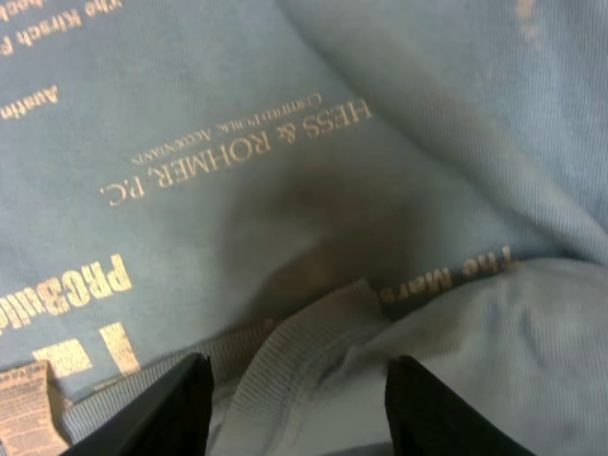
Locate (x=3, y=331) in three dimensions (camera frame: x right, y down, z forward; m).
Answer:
(-0.107, 0.037, 0.144)

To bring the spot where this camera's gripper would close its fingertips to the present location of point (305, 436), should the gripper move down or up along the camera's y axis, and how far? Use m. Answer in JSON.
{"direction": "down", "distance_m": 0.029}

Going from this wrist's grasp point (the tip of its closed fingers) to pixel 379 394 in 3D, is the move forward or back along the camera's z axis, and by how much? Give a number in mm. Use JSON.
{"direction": "forward", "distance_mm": 23}

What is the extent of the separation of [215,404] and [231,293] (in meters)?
0.037

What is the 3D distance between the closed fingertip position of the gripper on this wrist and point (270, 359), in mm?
27

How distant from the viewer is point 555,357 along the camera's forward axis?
112 millimetres

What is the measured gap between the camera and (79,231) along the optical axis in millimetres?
136

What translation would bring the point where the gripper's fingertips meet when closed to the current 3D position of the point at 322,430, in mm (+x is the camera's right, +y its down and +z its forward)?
(7, 26, 28)

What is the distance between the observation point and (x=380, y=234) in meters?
0.134

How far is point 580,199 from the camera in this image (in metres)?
0.130

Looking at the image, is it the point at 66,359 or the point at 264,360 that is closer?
the point at 264,360

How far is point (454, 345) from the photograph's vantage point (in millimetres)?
114

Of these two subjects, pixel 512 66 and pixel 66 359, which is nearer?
pixel 512 66

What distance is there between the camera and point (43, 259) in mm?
138

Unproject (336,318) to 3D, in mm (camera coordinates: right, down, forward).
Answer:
(10, 28, 126)

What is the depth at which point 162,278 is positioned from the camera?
13.9cm

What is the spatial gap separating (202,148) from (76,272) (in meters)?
0.062

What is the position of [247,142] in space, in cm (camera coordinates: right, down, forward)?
(-1.8, -2.7, 13.0)

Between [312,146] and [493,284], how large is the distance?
0.067 meters

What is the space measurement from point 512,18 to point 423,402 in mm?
113

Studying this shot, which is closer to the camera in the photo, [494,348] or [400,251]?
[494,348]

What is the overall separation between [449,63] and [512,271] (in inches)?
2.56

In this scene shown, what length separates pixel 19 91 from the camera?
128 millimetres

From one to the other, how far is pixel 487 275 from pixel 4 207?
0.163 m

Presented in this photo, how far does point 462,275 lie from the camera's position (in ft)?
0.447
